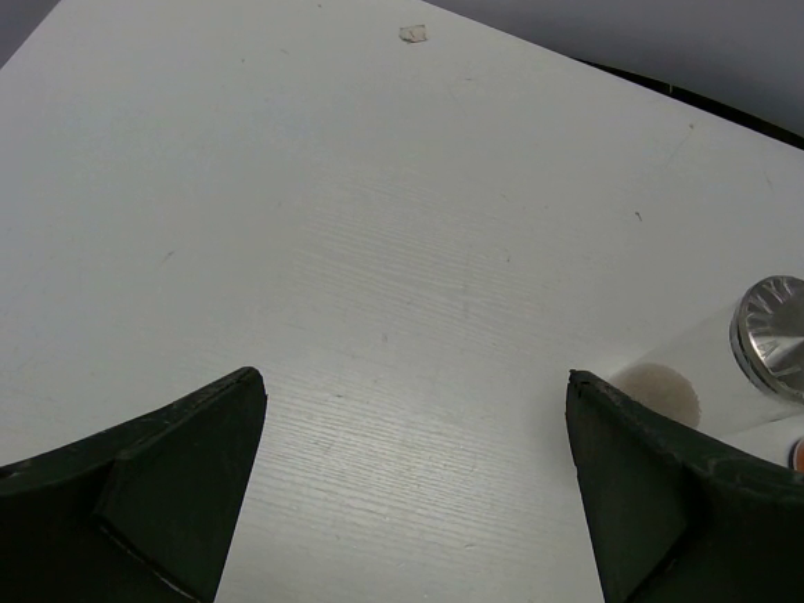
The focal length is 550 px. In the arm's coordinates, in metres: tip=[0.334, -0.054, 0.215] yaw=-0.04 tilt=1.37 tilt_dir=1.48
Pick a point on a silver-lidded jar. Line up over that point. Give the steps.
Silver-lidded jar: pixel (779, 356)
Going straight down, the gripper lands at: (332, 498)
Gap right in the image ~ 0.184 m
Gap up in the image ~ 0.047 m
Image right, in the arm's axes = (cos(yaw), sin(yaw)) = (cos(-0.04), sin(-0.04)) = (0.999, -0.040)
Image up, in the arm's axes = (-sin(yaw), cos(yaw)) = (0.040, 0.999)
Move = gap right * image right + gap up * image up = 0.184 * (0.999, -0.040) + 0.047 * (0.040, 0.999) = (0.186, 0.040) m
Goal = tip + move = (0.334, -0.054) + (0.186, 0.040) = (0.520, -0.014) m
Length of the move = sqrt(0.186**2 + 0.040**2) = 0.190 m
Lined up to begin with (within 0.02 m)? 0.190 >= 0.02, so no
